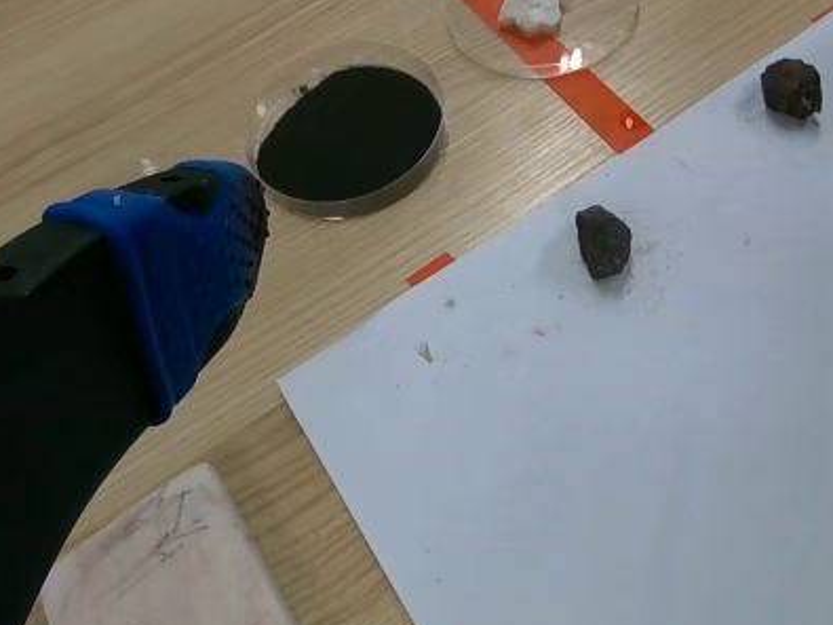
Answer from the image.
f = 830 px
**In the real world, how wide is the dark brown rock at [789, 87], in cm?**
about 2.3cm

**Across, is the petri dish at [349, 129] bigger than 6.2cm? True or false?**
true

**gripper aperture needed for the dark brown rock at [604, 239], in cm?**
about 1.9cm

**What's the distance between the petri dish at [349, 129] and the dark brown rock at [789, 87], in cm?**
about 18.8cm

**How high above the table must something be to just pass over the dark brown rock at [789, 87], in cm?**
about 2.1cm

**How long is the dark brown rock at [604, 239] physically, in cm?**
about 2.7cm

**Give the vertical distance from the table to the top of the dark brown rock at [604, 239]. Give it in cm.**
about 1.9cm

